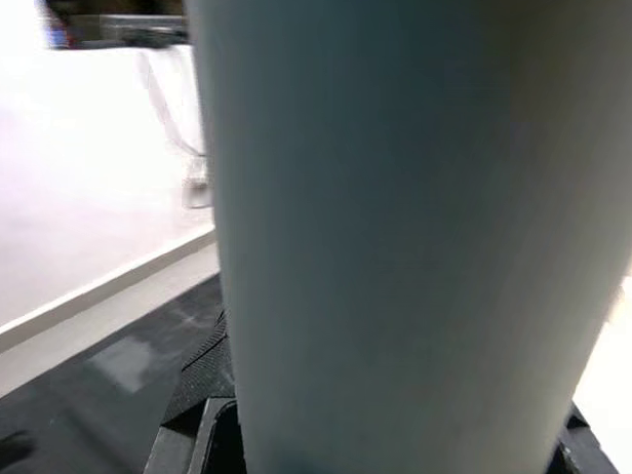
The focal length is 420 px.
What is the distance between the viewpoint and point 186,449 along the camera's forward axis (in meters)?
0.061

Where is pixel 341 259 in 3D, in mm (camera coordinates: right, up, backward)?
(3, -3, -49)

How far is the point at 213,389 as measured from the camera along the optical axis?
67 millimetres

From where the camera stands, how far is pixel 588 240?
0.159 feet

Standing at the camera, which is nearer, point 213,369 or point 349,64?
point 349,64

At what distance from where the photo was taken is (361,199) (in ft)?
0.148

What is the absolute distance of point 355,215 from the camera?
46mm

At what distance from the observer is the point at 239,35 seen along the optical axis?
44mm

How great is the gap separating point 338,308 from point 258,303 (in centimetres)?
1.2

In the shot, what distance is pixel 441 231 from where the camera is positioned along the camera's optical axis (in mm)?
46

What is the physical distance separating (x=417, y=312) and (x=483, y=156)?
0.063 feet

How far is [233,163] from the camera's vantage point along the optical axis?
5.3 centimetres

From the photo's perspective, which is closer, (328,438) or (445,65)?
(445,65)

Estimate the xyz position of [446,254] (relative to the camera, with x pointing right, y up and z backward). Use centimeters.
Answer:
(1.5, -0.2, -4.7)

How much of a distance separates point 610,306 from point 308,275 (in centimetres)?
4.5

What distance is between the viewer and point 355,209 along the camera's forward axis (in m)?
0.046

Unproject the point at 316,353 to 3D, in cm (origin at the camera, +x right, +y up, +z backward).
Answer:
(0.0, -1.6, -5.6)

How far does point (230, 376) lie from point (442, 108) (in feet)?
0.174

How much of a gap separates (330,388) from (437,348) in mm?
17

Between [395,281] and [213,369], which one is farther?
[213,369]

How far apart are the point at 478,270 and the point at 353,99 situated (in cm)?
2.4
